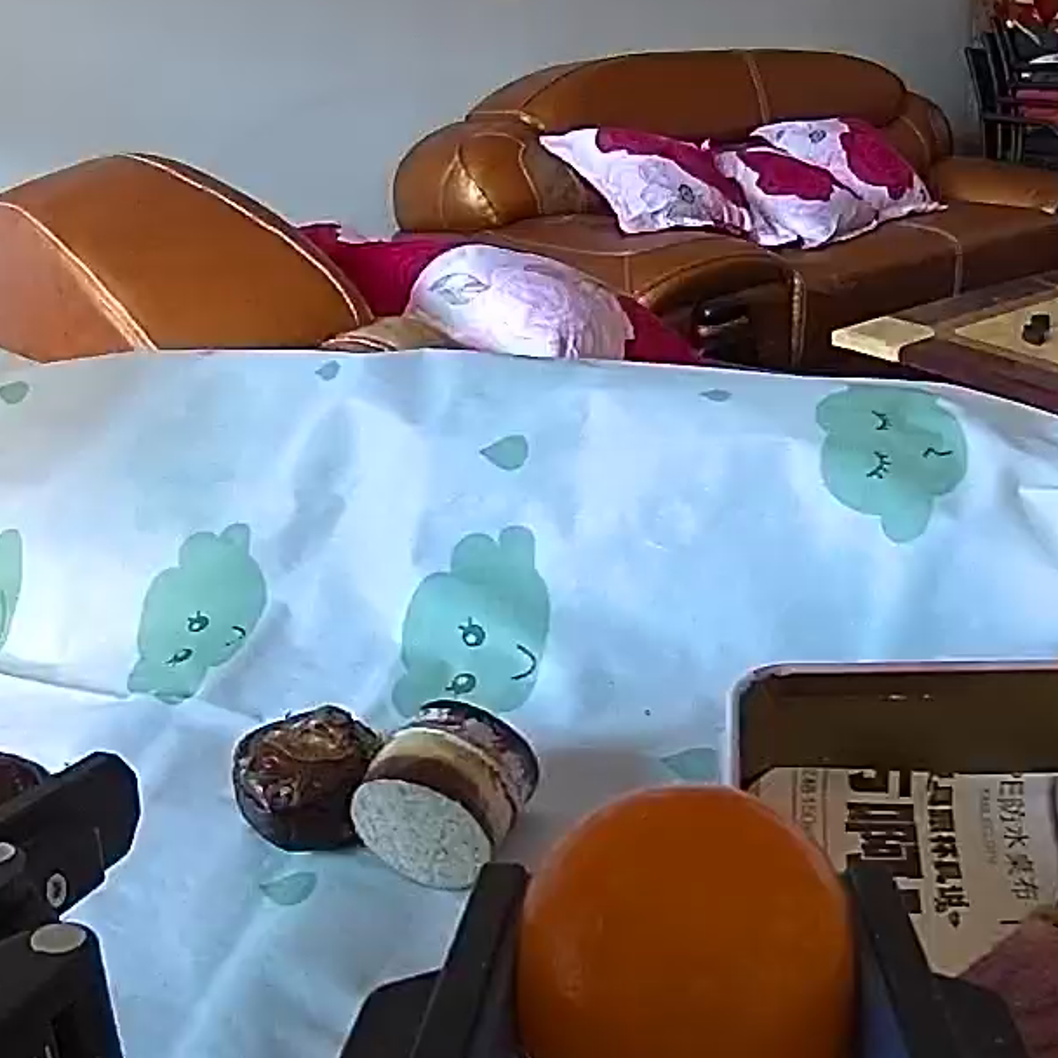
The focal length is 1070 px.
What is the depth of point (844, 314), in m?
2.37
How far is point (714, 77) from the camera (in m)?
2.81
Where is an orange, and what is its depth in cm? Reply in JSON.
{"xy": [686, 947], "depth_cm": 9.5}
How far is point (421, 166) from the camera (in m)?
2.45
